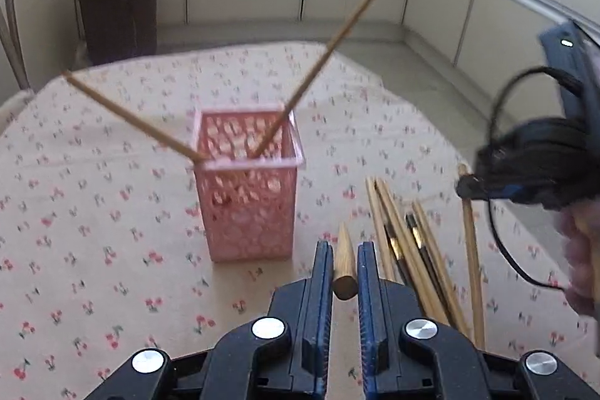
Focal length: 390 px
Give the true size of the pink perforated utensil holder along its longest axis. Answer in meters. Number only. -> 0.122
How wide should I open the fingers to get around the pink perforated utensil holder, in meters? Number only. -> 0.068
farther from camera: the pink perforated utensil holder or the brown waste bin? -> brown waste bin
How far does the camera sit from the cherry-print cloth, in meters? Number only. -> 0.262
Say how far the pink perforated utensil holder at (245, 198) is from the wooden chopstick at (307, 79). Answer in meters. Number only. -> 0.097
